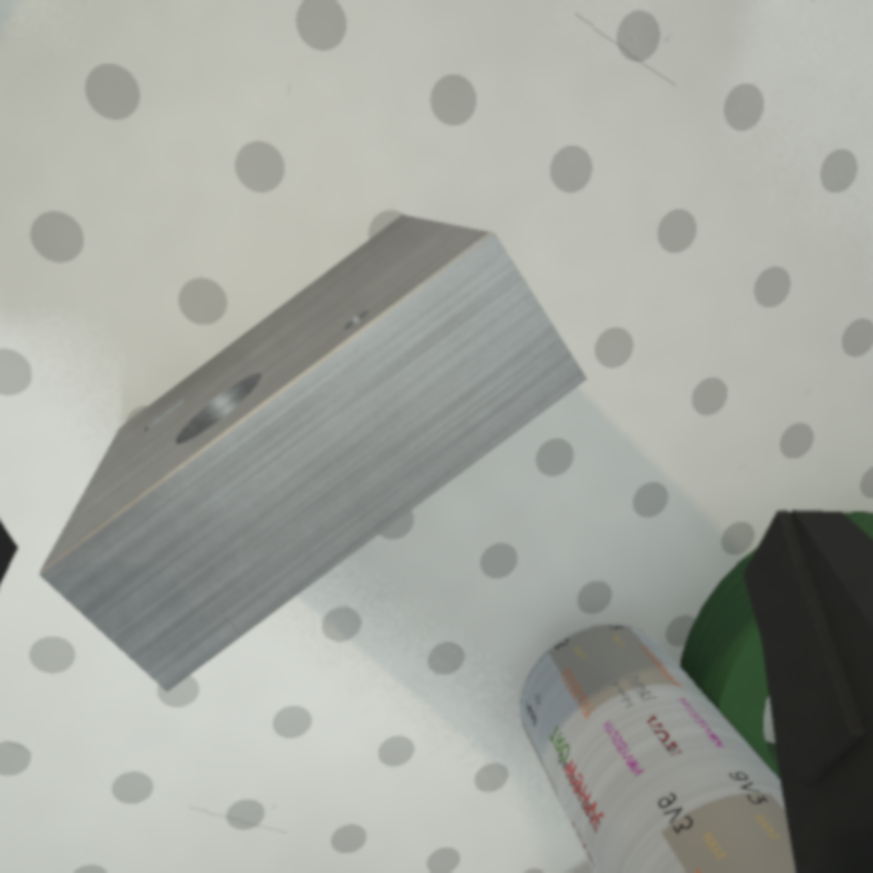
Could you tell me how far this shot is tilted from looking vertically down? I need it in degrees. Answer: 22
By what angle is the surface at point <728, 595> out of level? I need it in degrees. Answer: 90
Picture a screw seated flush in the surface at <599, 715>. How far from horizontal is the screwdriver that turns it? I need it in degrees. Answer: 0
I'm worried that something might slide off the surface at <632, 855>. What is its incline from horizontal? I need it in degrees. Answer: 90
